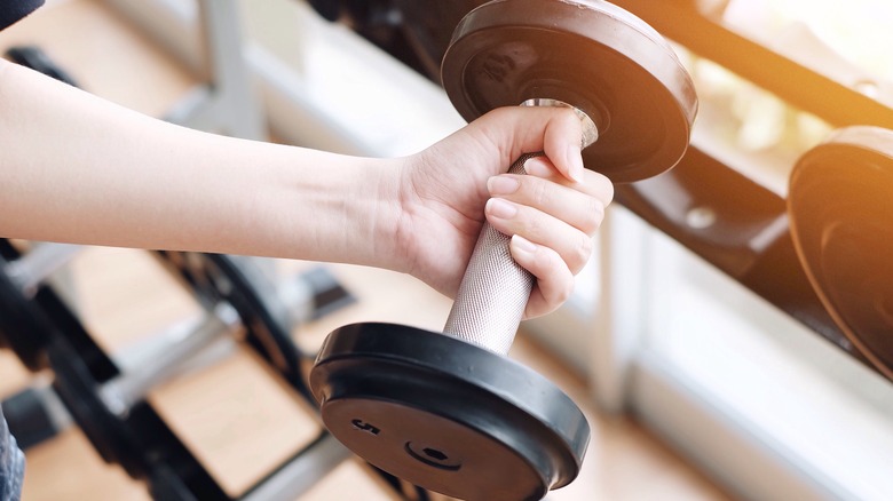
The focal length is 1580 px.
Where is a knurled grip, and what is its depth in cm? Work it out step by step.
Pixel: (491, 288)
Edges: (480, 346), (521, 156)
Size in pixels = sqrt((521 - 480)^2 + (346 - 156)^2) = 194 px
Physical size: about 9.5 cm
Depth = focal length * physical size / size in pixels = 1580 * 9.5 / 194 = 77.4 cm
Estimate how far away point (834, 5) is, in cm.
83.3
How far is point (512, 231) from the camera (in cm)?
79.9
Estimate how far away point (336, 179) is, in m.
0.870
